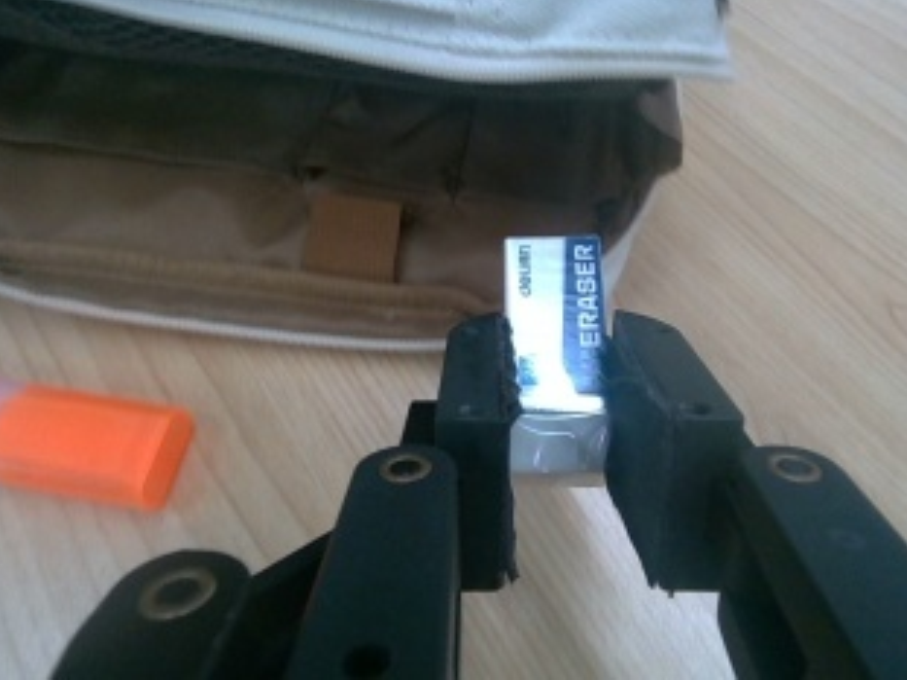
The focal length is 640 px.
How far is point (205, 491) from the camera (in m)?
0.149
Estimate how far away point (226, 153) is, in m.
0.184
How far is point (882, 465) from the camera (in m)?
0.148
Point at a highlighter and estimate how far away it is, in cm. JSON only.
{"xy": [56, 439], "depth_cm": 14.3}
